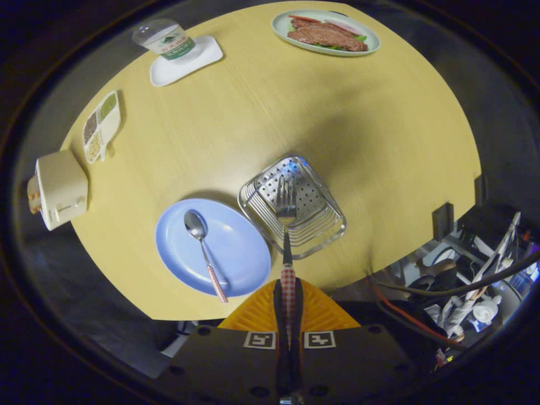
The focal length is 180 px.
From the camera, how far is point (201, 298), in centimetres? 35.6cm
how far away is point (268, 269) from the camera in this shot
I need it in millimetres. 280mm
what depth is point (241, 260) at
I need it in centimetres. 30.6cm
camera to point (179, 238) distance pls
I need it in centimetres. 29.9cm
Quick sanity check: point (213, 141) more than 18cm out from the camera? Yes
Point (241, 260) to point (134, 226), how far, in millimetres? 247mm
